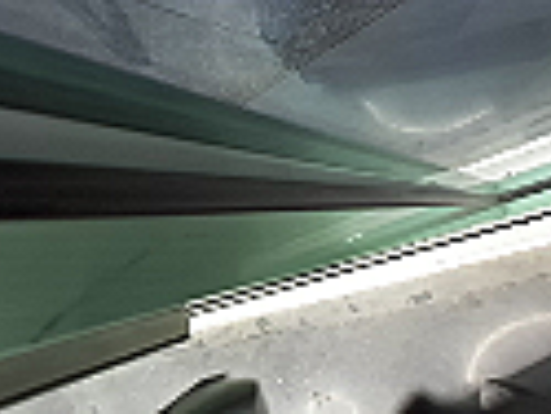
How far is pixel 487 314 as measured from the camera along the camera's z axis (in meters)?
0.898

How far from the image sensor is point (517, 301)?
85.8 centimetres

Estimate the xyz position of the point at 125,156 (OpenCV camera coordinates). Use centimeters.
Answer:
(-5.5, -1.9, 15.3)

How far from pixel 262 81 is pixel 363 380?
3.584 ft

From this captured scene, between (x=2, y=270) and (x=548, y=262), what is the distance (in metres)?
0.968

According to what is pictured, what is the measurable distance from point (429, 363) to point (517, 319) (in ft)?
0.799

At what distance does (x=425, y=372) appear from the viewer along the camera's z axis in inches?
38.78

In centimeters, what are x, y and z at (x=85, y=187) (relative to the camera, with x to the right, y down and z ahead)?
(-6.1, -0.6, 13.5)

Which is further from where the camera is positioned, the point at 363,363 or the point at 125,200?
the point at 363,363

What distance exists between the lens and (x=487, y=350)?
0.898m

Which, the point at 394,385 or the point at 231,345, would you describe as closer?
the point at 394,385

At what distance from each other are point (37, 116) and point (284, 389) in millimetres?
1285

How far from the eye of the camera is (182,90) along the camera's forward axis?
0.158 m

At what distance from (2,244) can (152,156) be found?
0.057 m

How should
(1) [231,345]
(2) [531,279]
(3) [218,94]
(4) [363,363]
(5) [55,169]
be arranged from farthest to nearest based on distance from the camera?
1. (1) [231,345]
2. (4) [363,363]
3. (2) [531,279]
4. (3) [218,94]
5. (5) [55,169]

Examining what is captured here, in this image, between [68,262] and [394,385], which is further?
[394,385]

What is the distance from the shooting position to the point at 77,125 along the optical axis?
13.8 cm

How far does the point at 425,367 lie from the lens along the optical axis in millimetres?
985

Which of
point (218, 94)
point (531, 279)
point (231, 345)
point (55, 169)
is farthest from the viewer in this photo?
point (231, 345)

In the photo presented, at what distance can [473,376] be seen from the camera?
3.000ft

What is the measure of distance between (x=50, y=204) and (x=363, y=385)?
113.0 centimetres

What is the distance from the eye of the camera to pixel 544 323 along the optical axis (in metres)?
0.827

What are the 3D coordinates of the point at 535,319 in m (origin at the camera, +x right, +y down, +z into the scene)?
(0.575, 0.250, 0.838)
